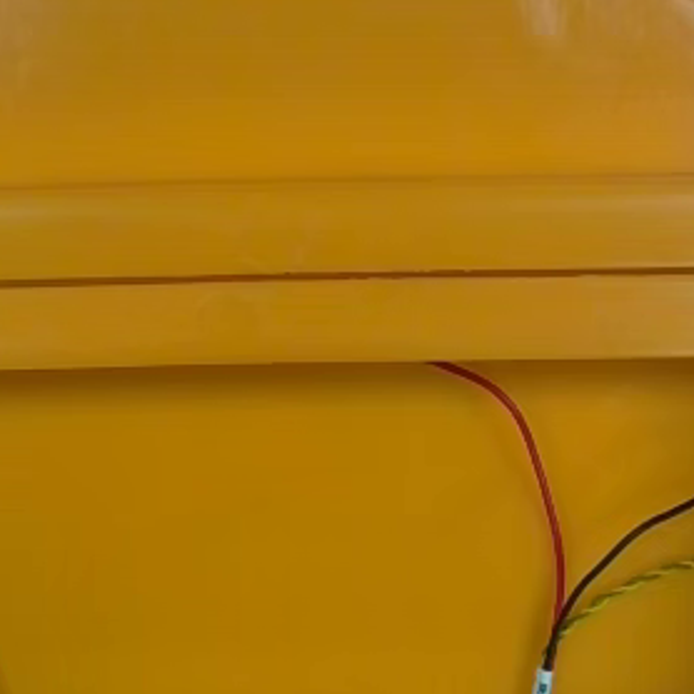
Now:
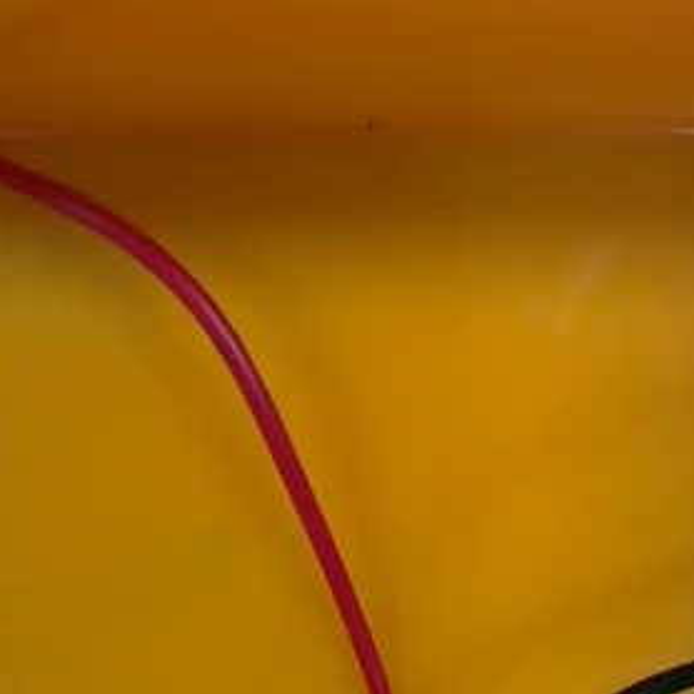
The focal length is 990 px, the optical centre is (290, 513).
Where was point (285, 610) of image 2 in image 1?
[522, 508]
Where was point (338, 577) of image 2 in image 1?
[543, 494]
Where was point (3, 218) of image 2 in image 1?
[435, 376]
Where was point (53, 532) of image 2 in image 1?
[442, 482]
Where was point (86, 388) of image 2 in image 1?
[458, 432]
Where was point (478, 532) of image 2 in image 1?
[589, 478]
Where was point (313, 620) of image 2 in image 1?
[531, 511]
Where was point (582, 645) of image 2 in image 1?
[626, 518]
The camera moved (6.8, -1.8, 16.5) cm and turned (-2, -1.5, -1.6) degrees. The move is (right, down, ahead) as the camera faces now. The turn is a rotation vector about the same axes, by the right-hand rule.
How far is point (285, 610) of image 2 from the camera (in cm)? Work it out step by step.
Same point in image 1: (522, 508)
Lens distortion: small
With the camera's turn undone = (522, 508) rotated by (2, 1.5, 1.6) degrees = (550, 480)
Disparity in x = 550 − 285 = 265 px
Pixels from centre = 550 − 290 = 260 px
Depth = (focal length × move right − pixels from centre × move ahead) / disparity = (990 × 6.8 − 260 × 16.5) / 265 = (6732 − 4290) / 265 = 2442 / 265 = 9.2 cm
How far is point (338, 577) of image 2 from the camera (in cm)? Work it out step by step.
Same point in image 1: (543, 494)
Lens distortion: small
With the camera's turn undone = (543, 494) rotated by (2, 1.5, 1.6) degrees = (572, 467)
Disparity in x = 572 − 338 = 234 px
Pixels from centre = 572 − 290 = 282 px
Depth = (focal length × move right − pixels from centre × move ahead) / disparity = (990 × 6.8 − 282 × 16.5) / 234 = (6732 − 4653) / 234 = 2079 / 234 = 8.9 cm
